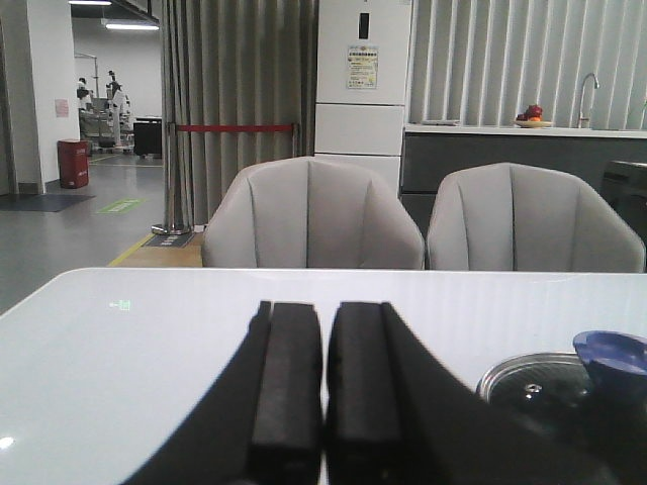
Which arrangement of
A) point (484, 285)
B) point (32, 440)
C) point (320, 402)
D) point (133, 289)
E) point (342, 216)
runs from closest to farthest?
point (320, 402) < point (32, 440) < point (133, 289) < point (484, 285) < point (342, 216)

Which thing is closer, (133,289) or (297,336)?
(297,336)

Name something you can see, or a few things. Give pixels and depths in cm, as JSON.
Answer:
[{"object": "table", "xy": [152, 354], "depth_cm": 57.2}, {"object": "lid", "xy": [531, 383], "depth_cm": 38.2}, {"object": "chairs", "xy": [308, 218], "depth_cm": 117.7}]

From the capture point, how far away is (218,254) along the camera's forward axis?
3.368 feet

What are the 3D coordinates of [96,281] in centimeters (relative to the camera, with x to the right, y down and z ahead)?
(-34.3, 9.3, 75.3)

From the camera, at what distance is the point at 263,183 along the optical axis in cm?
113.5

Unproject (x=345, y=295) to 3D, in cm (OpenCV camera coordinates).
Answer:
(3.3, 11.8, 77.3)

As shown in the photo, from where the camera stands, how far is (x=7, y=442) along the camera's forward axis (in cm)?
41.9

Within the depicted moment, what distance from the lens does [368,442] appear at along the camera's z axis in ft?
0.26

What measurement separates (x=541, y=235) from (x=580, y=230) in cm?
8.4

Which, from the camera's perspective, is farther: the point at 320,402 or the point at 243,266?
the point at 243,266

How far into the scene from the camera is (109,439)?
0.43m

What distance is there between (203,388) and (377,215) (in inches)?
27.18

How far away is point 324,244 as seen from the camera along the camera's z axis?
1165mm

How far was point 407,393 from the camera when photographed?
82 mm

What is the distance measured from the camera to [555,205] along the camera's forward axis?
3.910 ft

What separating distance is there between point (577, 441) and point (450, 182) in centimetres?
94.0

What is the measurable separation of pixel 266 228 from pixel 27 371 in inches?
25.23
